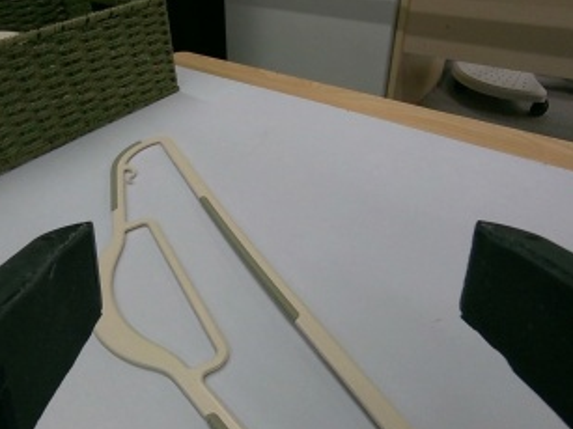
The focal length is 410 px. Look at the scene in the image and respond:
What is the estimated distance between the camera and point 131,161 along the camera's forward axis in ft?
1.330

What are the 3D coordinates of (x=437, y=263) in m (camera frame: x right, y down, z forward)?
(0.105, 0.035, 0.297)

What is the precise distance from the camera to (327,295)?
27.5 centimetres

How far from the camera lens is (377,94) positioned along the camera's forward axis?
5.165ft

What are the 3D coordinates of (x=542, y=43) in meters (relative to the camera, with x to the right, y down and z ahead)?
(0.729, -0.492, 1.239)

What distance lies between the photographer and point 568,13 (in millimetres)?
1168

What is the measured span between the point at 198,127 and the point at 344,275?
262 millimetres

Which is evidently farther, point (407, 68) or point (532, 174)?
point (407, 68)

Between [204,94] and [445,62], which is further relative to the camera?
[445,62]

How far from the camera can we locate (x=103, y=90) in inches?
17.73

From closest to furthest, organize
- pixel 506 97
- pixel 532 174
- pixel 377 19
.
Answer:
pixel 532 174, pixel 377 19, pixel 506 97

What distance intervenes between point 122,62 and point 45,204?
0.656 feet

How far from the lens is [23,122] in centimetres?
39.0

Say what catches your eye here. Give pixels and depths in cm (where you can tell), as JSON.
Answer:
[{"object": "basket", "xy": [6, 92], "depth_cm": 36.6}, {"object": "hanger", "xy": [251, 260]}]

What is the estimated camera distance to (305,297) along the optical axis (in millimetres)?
273

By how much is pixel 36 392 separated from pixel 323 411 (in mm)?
180

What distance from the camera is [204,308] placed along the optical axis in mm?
265

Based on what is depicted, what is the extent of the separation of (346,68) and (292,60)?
0.237 meters
